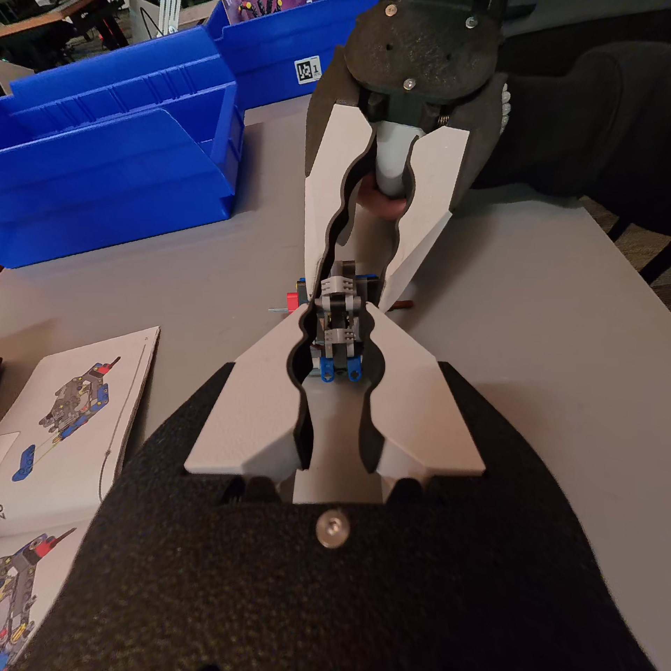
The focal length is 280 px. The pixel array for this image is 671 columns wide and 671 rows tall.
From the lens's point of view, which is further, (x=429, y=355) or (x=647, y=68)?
(x=647, y=68)

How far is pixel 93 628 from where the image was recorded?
4.0cm

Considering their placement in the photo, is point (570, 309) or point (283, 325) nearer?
point (283, 325)

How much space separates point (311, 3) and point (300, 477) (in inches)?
23.18

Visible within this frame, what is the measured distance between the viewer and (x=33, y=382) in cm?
22.1

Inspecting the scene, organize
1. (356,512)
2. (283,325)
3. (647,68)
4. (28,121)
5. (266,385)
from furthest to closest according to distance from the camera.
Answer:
(28,121) → (647,68) → (283,325) → (266,385) → (356,512)

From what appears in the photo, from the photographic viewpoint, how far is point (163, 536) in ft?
0.171

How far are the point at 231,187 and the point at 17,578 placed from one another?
294 mm

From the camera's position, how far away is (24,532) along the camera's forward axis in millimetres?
162

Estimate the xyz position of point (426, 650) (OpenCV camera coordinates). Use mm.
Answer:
(12, 42, 38)

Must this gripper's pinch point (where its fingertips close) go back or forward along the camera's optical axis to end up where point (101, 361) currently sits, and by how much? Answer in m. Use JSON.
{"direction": "forward", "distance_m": 0.070}

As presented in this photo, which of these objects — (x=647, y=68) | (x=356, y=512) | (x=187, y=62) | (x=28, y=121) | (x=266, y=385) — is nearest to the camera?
(x=356, y=512)

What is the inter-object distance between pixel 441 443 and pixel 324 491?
0.348 ft

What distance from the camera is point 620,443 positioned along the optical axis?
14.0 cm

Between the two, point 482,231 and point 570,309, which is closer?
point 570,309

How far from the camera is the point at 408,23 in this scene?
139 millimetres

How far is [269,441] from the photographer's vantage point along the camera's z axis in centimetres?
6.9

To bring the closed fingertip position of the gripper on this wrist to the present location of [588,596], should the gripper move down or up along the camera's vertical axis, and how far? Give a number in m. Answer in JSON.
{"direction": "down", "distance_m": 0.057}

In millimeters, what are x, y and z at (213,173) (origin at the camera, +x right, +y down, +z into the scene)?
(-107, -142, 247)

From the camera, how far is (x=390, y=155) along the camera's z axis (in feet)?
0.552

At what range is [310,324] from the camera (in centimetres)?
12.8

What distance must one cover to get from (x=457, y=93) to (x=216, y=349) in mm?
210

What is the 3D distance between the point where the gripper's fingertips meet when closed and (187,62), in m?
0.394

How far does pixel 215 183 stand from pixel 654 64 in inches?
12.57

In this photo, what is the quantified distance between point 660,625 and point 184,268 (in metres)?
0.357

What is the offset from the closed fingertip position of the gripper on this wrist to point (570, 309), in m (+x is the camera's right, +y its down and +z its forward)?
(0.151, -0.003, 0.028)

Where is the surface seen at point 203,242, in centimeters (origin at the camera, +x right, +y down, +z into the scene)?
(-13.3, -9.4, 28.3)
